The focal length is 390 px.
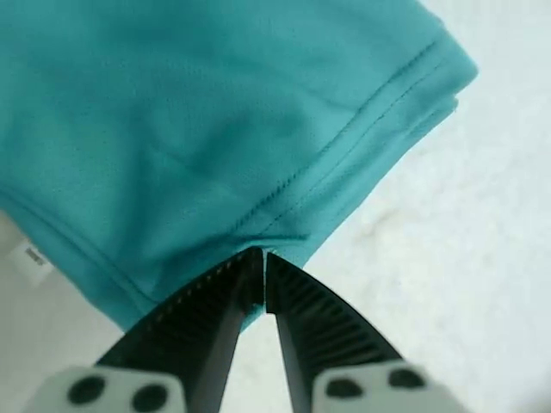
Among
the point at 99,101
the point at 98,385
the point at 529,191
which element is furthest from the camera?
the point at 529,191

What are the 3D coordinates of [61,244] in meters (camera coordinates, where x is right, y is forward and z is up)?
(-0.074, 0.138, -0.015)

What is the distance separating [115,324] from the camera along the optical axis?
151mm

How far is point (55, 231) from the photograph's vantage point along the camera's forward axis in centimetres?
13.7

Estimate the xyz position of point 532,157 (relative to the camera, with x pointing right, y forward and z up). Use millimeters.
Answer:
(111, 166, 18)

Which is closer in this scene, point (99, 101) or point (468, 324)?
point (99, 101)

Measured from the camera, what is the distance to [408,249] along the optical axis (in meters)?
0.163

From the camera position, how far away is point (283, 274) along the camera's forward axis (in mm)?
117

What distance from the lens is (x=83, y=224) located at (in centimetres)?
13.8

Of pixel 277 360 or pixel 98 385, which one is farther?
pixel 277 360

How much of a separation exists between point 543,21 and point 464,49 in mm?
38

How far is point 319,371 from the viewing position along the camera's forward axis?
0.080 metres

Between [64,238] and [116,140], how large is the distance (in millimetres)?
39

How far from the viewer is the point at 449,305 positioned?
16.7 centimetres

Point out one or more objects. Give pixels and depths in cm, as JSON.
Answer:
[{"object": "small white tag", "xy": [34, 255], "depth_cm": 14.5}, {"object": "teal shirt", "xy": [199, 130], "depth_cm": 14.0}]

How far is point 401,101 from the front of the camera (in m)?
0.146

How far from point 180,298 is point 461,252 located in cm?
12.1

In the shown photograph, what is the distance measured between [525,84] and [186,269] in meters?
0.156
